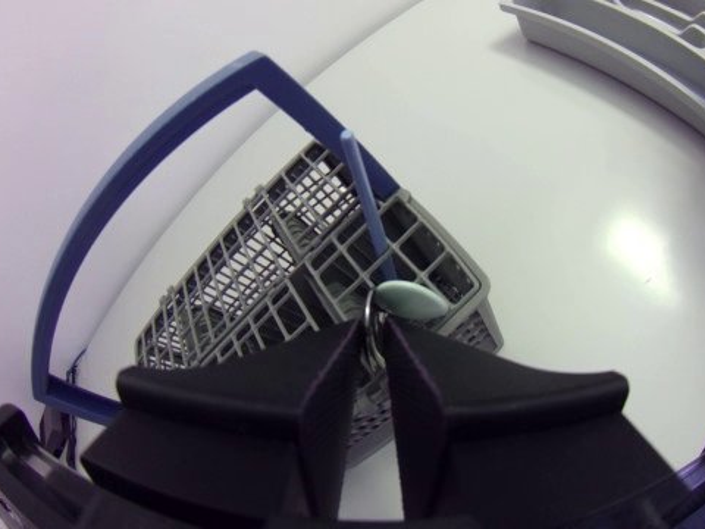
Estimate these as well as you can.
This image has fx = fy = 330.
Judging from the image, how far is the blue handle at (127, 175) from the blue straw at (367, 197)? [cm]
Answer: Approximately 8.0 centimetres
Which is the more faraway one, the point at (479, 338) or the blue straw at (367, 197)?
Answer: The point at (479, 338)
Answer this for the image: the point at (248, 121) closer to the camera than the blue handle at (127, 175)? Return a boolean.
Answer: False
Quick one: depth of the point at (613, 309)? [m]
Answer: Approximately 0.173 metres
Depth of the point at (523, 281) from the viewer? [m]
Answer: Approximately 0.216 metres
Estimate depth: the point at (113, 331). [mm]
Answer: Approximately 520 millimetres
